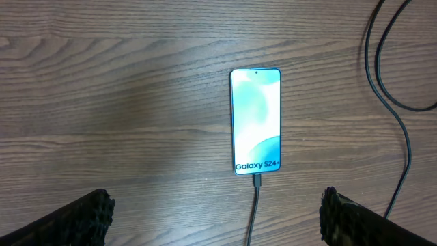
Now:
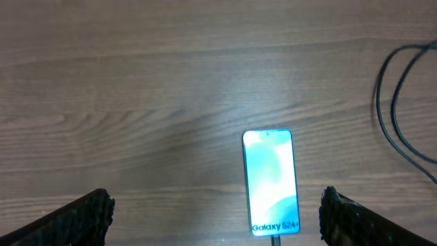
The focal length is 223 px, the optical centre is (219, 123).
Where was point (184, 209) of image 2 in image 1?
[166, 150]
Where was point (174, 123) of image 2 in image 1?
[153, 55]
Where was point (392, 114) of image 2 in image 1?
[377, 58]
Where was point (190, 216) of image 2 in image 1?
[173, 156]
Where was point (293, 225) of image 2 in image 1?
[274, 163]
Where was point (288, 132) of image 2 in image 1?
[277, 71]
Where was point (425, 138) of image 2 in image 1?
[399, 83]
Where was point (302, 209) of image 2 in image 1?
[283, 148]
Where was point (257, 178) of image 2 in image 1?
[243, 118]
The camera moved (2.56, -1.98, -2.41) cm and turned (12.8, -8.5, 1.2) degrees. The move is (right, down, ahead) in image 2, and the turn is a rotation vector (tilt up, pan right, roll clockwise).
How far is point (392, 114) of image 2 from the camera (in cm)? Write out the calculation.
In image 1: (377, 58)
Lens distortion: small
With the camera's turn undone = (377, 58) rotated by (-12.8, 8.5, -1.2) degrees = (423, 101)
Shift in x = 423 − 392 = 31 px
Pixels from centre = 423 − 219 = 204 px
Depth = (focal length × move right − pixels from centre × move ahead) / shift = (223 × 2.56 − 204 × (-2.41)) / 31 = (570.88 − (-491.64)) / 31 = 1062.52 / 31 = 34.3 cm
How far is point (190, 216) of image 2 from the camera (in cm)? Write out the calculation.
In image 1: (173, 156)
Lens distortion: small
With the camera's turn undone = (173, 156) rotated by (-12.8, 8.5, -1.2) degrees = (206, 209)
Shift in x = 206 − 190 = 16 px
Pixels from centre = 206 − 219 = -13 px
Depth = (focal length × move right − pixels from centre × move ahead) / shift = (223 × 2.56 − (-13) × (-2.41)) / 16 = (570.88 − 31.33) / 16 = 539.55 / 16 = 33.7 cm
